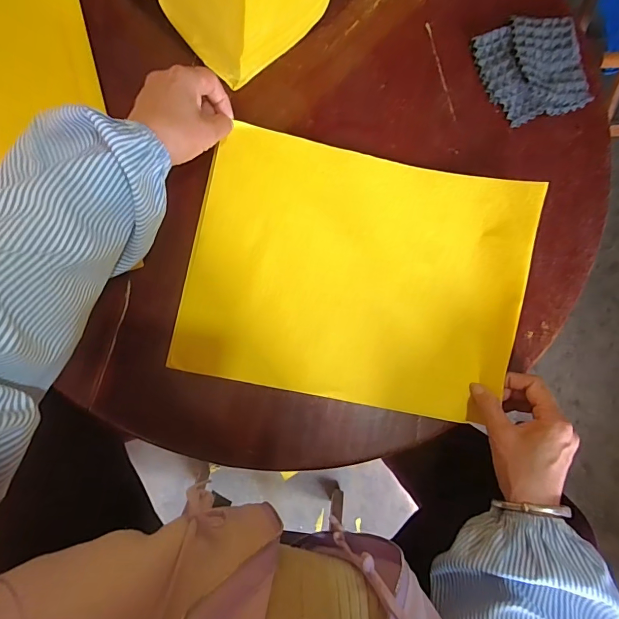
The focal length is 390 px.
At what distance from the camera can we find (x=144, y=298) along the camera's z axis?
40.4 centimetres

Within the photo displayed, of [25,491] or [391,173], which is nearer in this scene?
[25,491]

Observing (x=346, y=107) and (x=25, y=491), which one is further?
(x=346, y=107)

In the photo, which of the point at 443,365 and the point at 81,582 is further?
the point at 443,365

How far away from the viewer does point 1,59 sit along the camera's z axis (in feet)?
1.33

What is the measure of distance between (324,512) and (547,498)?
63.5 cm

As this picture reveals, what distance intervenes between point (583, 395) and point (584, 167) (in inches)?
29.45

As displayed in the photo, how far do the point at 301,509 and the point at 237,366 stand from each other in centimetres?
62.9

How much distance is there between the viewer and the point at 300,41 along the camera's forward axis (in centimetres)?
44.7

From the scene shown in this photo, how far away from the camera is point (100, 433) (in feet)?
1.30

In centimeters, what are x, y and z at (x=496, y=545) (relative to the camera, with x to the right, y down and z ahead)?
(16.0, 20.3, 33.4)

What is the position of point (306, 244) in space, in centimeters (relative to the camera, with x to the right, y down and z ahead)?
(-0.3, -7.1, 42.1)

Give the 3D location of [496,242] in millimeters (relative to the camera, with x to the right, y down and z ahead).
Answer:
(206, -74, 430)

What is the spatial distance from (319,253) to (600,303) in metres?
0.93

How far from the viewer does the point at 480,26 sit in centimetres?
46.3

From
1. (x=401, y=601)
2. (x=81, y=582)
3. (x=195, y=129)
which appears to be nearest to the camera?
(x=81, y=582)

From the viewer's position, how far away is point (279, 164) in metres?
0.42

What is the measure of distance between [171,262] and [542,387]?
1.302 ft

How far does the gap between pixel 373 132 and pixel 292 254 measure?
17.5cm

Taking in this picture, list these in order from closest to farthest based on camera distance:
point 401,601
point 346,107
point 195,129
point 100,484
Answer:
1. point 401,601
2. point 195,129
3. point 100,484
4. point 346,107

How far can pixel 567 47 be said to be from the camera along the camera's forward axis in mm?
461

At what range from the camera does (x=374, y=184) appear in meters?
0.43

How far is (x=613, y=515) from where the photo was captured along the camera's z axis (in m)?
1.00
